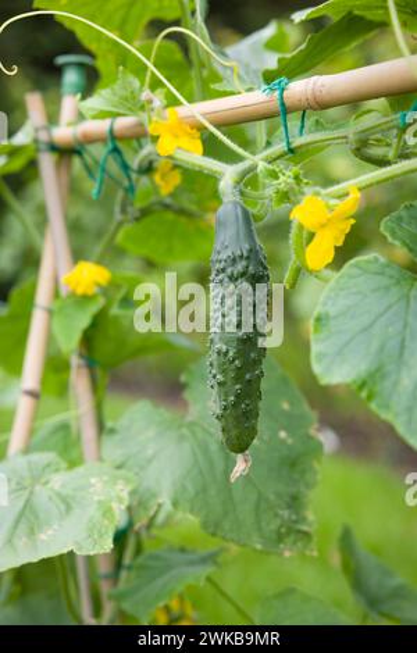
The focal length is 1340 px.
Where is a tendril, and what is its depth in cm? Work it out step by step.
Pixel: (202, 45)
Endpoints: (154, 43), (238, 68)
Span in the image = √((238 - 154)² + (68 - 43)²) = 88 px
Actual span ≈ 4.7 cm
Distance from the camera = focal length × actual span / span in the image = 1340 × 4.7 / 88 = 71.6 cm
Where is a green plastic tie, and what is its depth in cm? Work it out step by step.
Pixel: (117, 160)
Endpoints: (111, 118), (129, 196)
Span in the image = √((129 - 111)² + (196 - 118)²) = 80 px
Actual span ≈ 5.0 cm
Distance from the camera = focal length × actual span / span in the image = 1340 × 5.0 / 80 = 83.8 cm
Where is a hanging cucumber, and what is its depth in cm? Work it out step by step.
Pixel: (245, 332)
Endpoints: (236, 202), (242, 471)
Span in the image = √((242 - 236)² + (471 - 202)²) = 269 px
Actual span ≈ 13.1 cm
Distance from the camera = focal length × actual span / span in the image = 1340 × 13.1 / 269 = 65.3 cm
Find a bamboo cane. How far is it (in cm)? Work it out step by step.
Pixel: (64, 267)
Endpoints: (35, 92), (106, 609)
Span in the image = √((106 - 35)² + (609 - 92)²) = 522 px
Actual span ≈ 35.1 cm
Distance from the camera = focal length × actual span / span in the image = 1340 × 35.1 / 522 = 90.1 cm
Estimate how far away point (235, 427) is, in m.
0.653
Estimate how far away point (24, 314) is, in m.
0.970
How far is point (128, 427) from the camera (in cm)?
84.3
